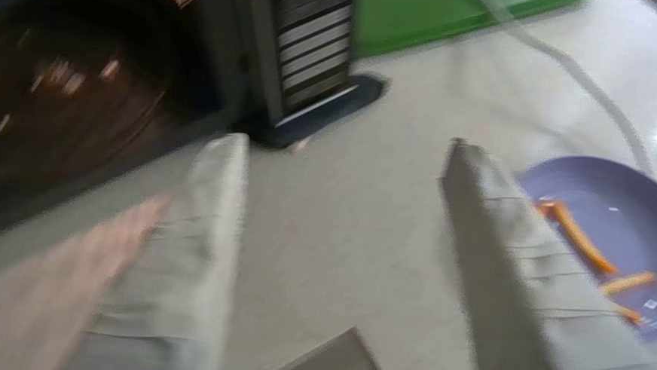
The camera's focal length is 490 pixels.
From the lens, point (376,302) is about 0.467 metres away.
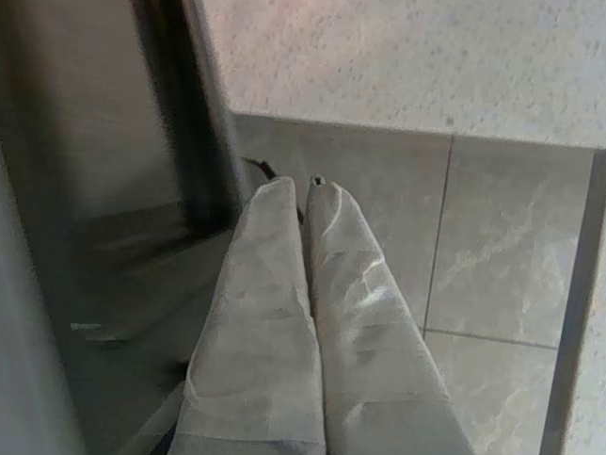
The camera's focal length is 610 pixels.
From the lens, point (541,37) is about 0.361 metres away.
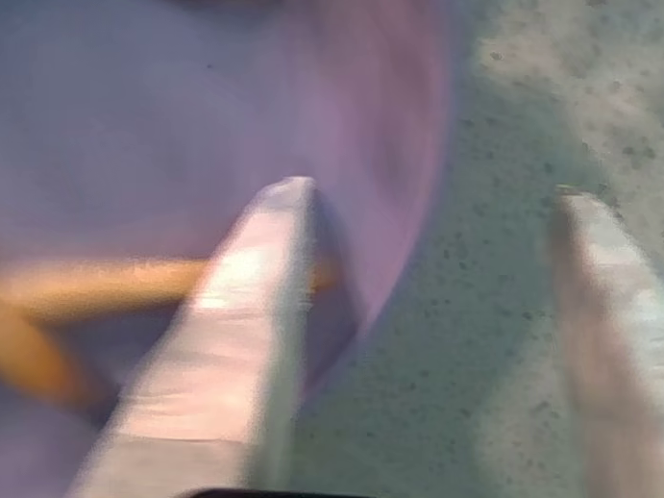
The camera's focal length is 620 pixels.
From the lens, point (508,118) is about 0.159 metres away.
